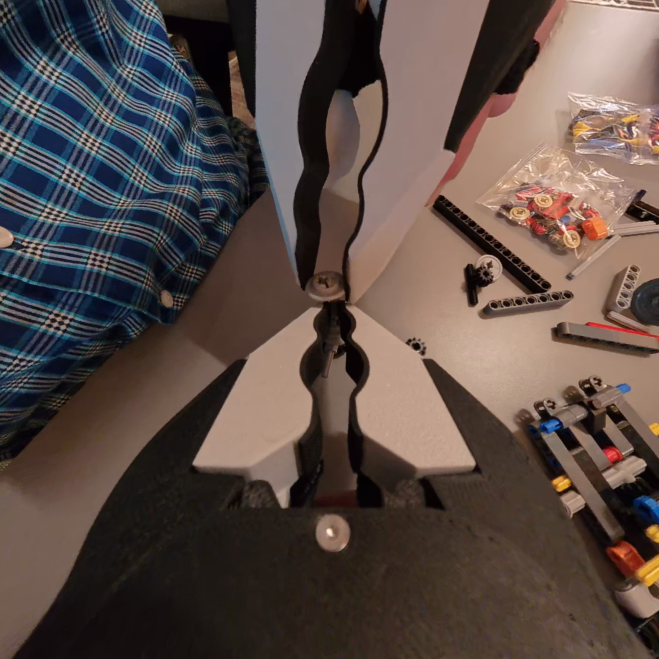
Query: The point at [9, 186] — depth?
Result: 11.9 cm
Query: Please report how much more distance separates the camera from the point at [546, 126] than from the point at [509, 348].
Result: 8.9 cm
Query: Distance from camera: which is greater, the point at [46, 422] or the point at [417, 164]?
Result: the point at [46, 422]
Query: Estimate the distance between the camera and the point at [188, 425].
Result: 7.3 cm
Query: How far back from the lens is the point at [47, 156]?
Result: 12.7 cm
